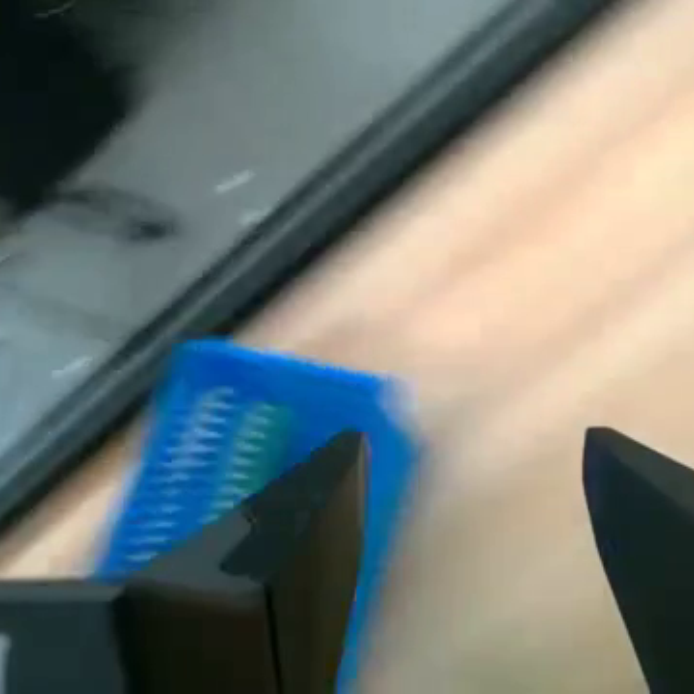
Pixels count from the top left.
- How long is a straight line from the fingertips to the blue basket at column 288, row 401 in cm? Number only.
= 21
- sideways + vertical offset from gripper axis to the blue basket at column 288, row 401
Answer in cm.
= left: 8 and down: 7
